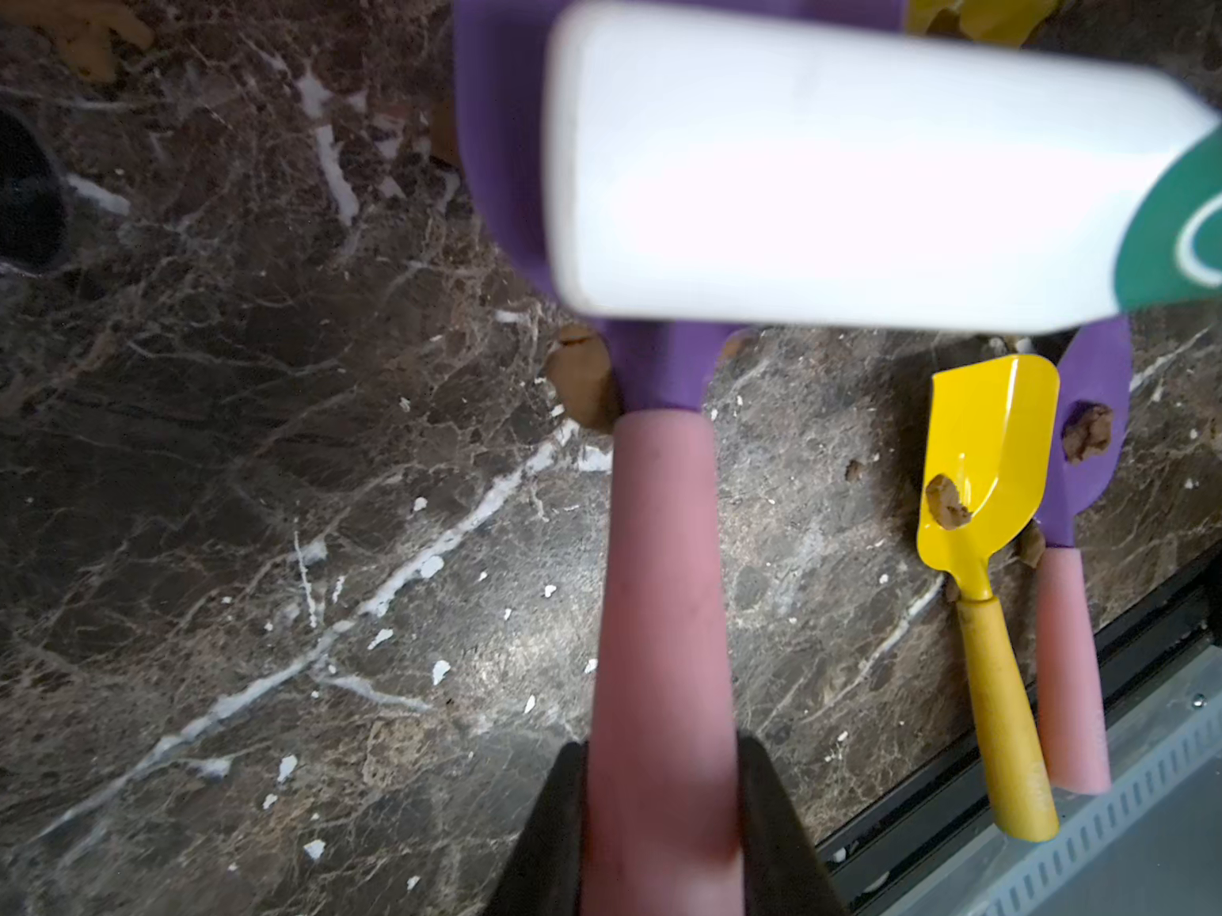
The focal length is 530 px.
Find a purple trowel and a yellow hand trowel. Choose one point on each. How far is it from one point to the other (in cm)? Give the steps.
Purple trowel: at (1098, 358), depth ~ 24.8 cm
Yellow hand trowel: at (992, 400), depth ~ 23.1 cm
Offset across the image ~ 6.4 cm
Depth offset = 24.8 - 23.1 = 1.7 cm
Distance = sqrt(offset across the image**2 + depth offset**2) = sqrt(6.4**2 + 1.7**2) = 6.6 cm
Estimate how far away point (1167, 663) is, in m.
0.32
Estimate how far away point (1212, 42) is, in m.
0.26
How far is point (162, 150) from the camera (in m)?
0.15
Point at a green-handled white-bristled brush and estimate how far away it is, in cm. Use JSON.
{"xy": [786, 172], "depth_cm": 6.2}
